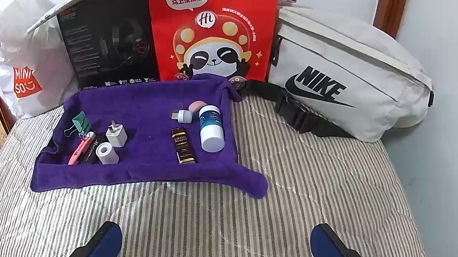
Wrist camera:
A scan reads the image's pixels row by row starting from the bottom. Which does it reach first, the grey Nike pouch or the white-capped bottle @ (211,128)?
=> the white-capped bottle
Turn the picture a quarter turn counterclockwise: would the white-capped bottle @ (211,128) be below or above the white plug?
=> above
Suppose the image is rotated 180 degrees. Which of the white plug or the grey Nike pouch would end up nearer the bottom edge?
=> the grey Nike pouch
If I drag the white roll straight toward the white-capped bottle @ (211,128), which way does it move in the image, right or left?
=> right
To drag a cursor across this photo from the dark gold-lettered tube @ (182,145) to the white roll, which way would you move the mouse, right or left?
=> left
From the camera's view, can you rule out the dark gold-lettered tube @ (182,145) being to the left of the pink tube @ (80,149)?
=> yes
